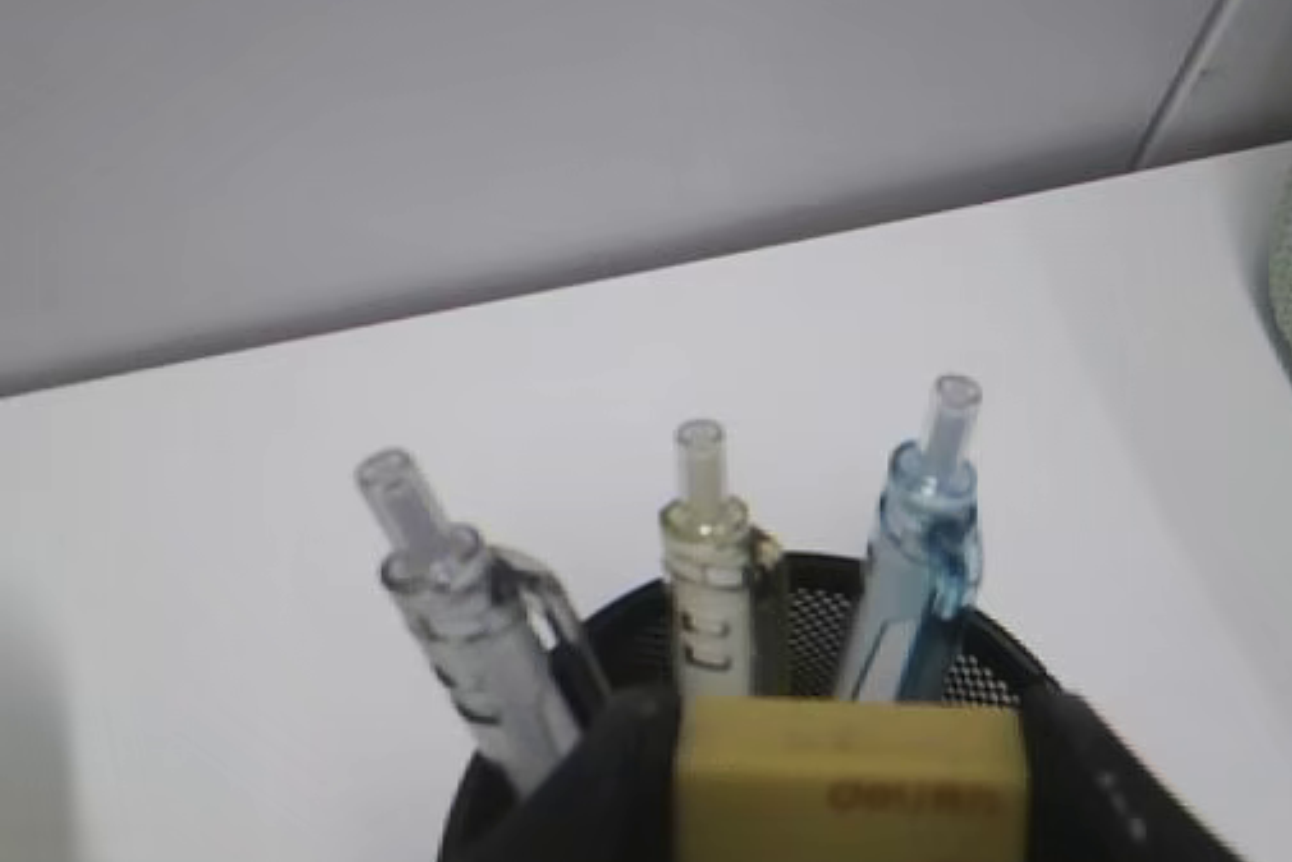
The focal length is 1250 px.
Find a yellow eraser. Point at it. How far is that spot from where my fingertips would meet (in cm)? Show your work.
Where the fingertips would meet: at (847, 816), depth ≈ 12.0 cm
Yellow eraser: at (850, 837), depth ≈ 10.5 cm
Forward = object depth - fingertip depth = 10.5 - 12.0 = -1.5 cm
Right of the fingertips ≈ 0.0 cm
Down from the fingertips ≈ -0.3 cm
Distance = sqrt(forward^2 + right^2 + down^2) = sqrt((-1.5)^2 + 0.0^2 + (-0.3)^2) = 1.5 cm
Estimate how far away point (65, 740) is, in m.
0.234
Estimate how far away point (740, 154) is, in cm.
29.6
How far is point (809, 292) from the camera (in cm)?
31.2
